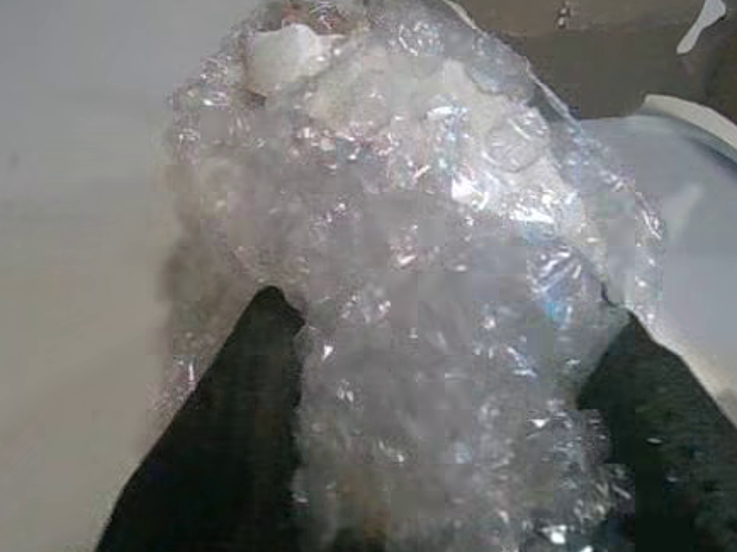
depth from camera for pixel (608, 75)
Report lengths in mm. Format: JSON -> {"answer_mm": 165}
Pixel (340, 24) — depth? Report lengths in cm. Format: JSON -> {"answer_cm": 9.7}
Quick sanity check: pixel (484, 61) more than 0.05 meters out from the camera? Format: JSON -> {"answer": true}
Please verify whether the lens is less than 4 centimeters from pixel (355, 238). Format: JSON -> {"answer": false}
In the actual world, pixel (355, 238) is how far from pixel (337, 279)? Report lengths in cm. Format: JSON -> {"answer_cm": 0.5}
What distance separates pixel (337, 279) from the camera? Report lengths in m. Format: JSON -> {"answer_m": 0.077}
